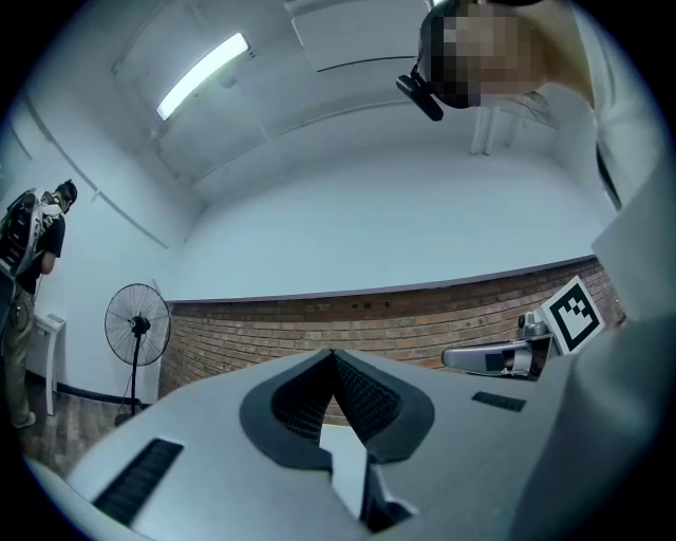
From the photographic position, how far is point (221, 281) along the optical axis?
4.179 feet

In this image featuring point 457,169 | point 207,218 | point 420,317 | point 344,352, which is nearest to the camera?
point 344,352

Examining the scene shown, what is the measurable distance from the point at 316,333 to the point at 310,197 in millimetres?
1234

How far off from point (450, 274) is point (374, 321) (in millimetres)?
525

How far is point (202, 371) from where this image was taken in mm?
1060

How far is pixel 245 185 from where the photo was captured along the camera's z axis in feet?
7.064

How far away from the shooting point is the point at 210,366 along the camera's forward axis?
3.499 feet

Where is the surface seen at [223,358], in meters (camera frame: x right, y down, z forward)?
(-0.959, 0.747, 1.070)

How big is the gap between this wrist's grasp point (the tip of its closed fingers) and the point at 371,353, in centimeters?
86.4

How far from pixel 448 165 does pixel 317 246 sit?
1.541 m

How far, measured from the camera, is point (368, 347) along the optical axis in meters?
0.862

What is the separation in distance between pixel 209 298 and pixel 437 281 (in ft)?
5.880

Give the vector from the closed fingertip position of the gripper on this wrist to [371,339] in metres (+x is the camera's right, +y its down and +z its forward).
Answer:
(0.190, 0.354, 0.766)

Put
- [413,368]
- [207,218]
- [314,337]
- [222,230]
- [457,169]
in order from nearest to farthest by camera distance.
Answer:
[413,368] < [314,337] < [457,169] < [222,230] < [207,218]

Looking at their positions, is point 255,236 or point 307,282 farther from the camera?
point 255,236

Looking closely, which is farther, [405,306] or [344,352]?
[405,306]

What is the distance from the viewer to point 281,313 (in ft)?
3.686

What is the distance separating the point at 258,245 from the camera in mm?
1336

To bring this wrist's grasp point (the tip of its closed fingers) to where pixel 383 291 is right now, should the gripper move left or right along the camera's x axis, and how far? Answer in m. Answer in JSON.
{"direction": "right", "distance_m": 0.261}

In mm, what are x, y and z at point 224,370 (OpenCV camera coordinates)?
(-925, 823, 1016)

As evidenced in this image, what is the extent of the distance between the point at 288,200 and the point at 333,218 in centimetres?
65.4

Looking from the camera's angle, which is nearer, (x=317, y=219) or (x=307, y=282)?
(x=307, y=282)

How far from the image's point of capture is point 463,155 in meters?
1.264

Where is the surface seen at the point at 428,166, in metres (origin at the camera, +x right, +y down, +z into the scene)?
(0.896, -1.025, 1.281)

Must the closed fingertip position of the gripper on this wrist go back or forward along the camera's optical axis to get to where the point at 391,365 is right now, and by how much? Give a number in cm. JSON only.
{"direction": "back", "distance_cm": 2.7}

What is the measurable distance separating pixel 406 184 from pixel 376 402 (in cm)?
153.0

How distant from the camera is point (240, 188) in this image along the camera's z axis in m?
2.194
